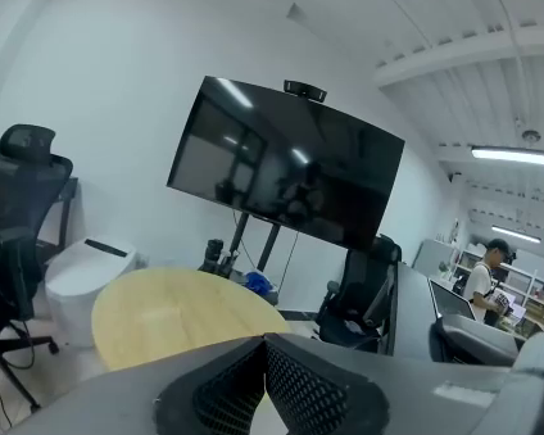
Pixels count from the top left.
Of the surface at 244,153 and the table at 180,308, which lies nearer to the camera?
Between the surface at 244,153 and the table at 180,308, the lens is nearest to the table at 180,308.

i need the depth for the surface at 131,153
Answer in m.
The image puts the surface at 131,153 at a depth of 1.021 m.

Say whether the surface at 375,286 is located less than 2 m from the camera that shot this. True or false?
true

